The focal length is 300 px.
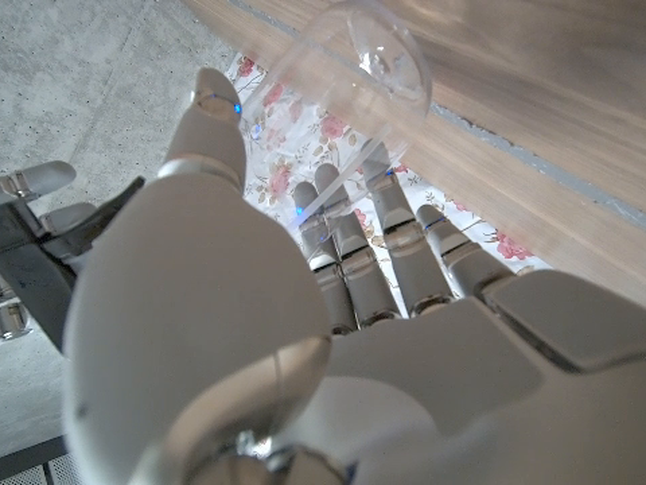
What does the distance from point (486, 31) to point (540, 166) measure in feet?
0.339

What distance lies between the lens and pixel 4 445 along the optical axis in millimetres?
1074

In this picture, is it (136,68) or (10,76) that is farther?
(136,68)

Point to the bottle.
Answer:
(358, 61)

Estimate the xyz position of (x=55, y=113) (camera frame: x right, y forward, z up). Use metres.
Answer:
(-0.568, 0.637, 0.251)

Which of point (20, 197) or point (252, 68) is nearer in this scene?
point (20, 197)

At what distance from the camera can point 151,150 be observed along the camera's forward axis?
2.658ft

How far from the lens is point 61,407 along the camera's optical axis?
3.775 feet

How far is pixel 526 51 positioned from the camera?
0.127 metres

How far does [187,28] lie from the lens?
707mm

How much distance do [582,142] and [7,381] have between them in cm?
144.2

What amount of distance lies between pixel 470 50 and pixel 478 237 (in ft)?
1.172

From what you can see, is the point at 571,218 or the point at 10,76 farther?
the point at 10,76

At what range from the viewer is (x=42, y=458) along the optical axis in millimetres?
1165

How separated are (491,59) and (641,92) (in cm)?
5.8

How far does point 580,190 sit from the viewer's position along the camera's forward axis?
18.8cm

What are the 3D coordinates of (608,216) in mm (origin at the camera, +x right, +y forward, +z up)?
(179, 190, 15)

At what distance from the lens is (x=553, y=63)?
0.122 m
